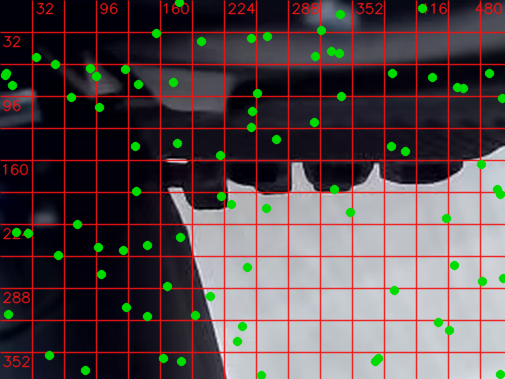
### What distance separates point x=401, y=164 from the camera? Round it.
9 centimeters

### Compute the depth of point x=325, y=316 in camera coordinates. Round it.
32 centimeters

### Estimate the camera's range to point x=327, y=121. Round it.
7 centimeters

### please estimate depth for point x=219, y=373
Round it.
8 centimeters

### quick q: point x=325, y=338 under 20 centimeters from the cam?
no

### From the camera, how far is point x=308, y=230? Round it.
31 centimeters

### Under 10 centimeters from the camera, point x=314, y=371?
no

